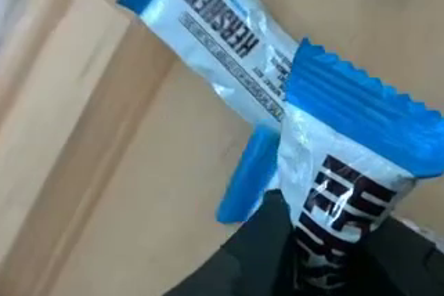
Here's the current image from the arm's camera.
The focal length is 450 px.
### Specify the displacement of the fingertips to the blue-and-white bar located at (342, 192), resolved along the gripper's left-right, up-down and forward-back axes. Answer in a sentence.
0.2 cm to the right, 1.9 cm up and 2.7 cm back to get there.

